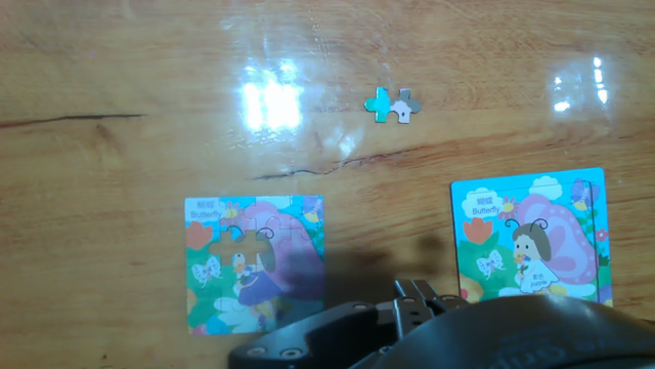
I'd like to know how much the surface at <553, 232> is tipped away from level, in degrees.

1°

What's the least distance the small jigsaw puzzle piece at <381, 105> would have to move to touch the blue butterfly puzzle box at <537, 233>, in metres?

0.085 m

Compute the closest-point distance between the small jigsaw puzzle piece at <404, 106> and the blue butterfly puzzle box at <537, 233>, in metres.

0.070 m

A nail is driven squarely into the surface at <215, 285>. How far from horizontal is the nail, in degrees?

88°

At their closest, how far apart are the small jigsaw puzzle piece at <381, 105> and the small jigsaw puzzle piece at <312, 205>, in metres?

0.085 m

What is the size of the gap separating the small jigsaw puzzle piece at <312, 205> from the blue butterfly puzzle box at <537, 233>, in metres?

0.120 m

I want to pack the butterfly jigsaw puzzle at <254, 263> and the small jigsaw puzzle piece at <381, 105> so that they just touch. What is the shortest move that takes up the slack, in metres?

0.085 m

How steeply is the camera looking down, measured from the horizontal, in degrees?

85°

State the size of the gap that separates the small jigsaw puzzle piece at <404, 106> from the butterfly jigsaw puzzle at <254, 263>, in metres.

0.099 m

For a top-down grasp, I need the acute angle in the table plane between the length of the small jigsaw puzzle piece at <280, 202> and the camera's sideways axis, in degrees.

0°

